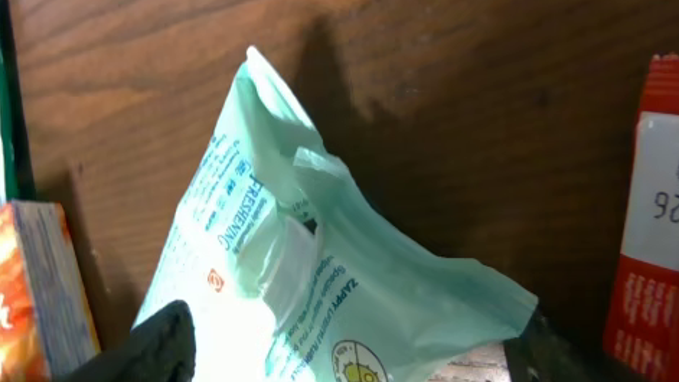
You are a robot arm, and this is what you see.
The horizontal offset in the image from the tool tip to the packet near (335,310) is 2 mm to the left.
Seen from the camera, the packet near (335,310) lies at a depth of 95 mm.
